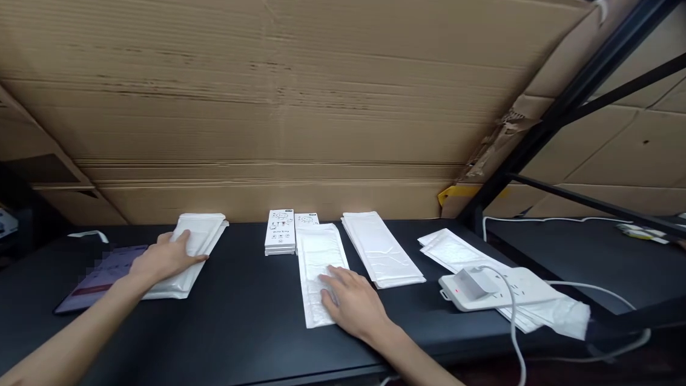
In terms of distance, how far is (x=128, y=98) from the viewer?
0.29 m

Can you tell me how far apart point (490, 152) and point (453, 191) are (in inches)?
6.50

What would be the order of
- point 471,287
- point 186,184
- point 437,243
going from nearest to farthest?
point 471,287
point 186,184
point 437,243

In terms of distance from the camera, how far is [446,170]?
0.58 metres

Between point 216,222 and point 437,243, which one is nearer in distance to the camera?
point 216,222

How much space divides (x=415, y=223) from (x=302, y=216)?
0.37 m

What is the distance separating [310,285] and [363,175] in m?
0.36

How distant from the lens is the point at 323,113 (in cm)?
39.5

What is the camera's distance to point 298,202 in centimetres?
52.1

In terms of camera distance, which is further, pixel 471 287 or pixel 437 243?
pixel 437 243

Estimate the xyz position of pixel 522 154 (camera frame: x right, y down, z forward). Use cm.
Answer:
(44.9, -12.7, 53.6)

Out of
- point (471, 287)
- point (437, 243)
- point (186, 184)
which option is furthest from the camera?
point (437, 243)

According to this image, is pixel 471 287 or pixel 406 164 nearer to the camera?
pixel 471 287

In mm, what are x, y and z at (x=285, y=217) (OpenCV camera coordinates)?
(-155, 88, 477)

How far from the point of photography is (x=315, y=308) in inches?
12.21

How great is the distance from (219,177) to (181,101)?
203mm

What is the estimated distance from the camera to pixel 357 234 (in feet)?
1.56

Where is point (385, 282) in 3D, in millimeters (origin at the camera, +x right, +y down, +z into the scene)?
(82, 234, 371)

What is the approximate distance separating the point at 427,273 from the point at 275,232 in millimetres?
355

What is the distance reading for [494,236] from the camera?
2.094 ft

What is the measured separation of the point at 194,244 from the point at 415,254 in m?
0.50

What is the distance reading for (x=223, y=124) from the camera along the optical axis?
35.7 centimetres

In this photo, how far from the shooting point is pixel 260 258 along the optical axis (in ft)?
1.29
